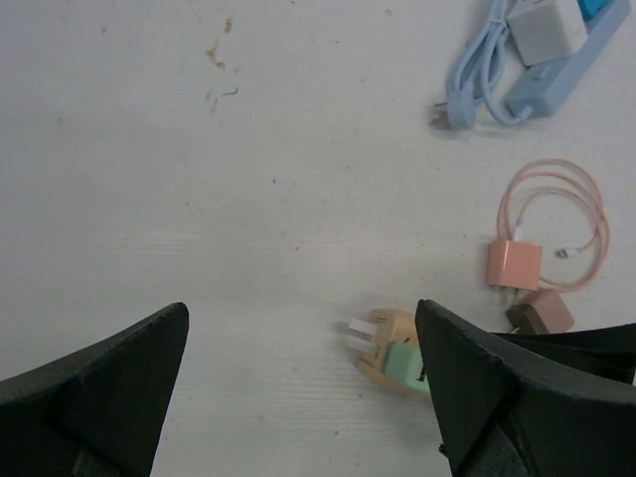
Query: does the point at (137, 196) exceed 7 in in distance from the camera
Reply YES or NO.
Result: YES
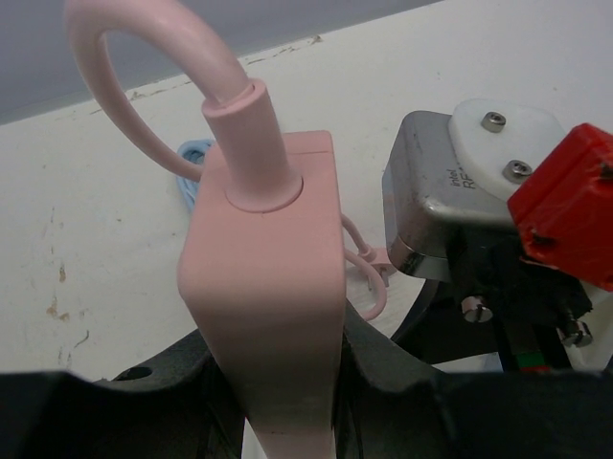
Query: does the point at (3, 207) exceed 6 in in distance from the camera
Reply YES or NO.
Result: YES
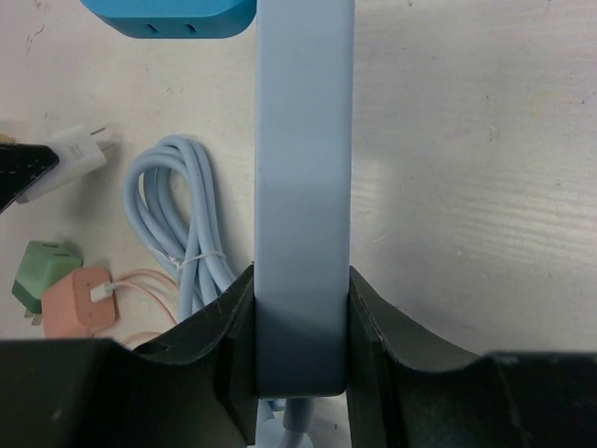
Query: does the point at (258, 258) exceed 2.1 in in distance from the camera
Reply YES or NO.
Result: YES
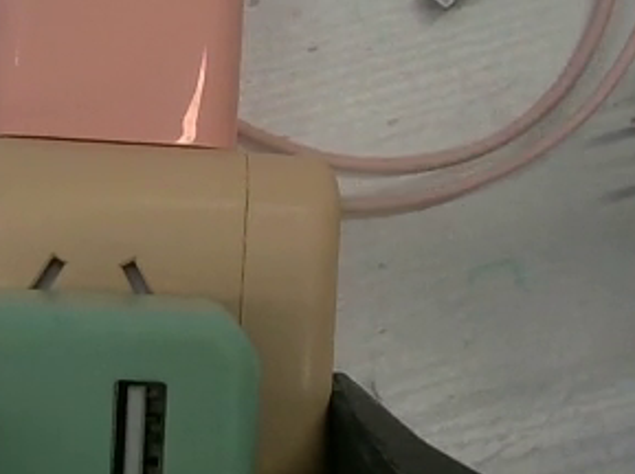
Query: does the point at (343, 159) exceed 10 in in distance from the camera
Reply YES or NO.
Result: NO
